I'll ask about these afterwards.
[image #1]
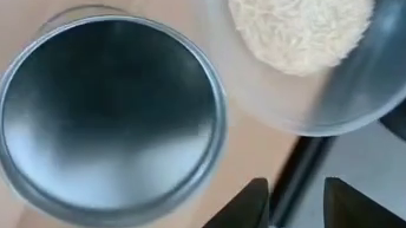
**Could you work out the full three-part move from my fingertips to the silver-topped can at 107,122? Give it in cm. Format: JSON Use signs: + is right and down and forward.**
{"right_cm": -5.5, "down_cm": -1.8, "forward_cm": 0.9}

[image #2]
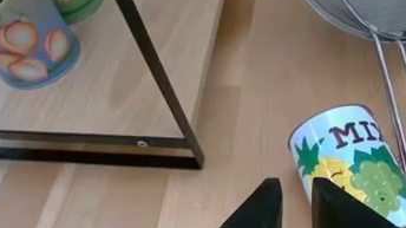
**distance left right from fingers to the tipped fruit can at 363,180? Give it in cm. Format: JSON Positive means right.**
{"right_cm": 5.0}

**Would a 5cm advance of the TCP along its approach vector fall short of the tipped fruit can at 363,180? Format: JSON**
{"answer": true}

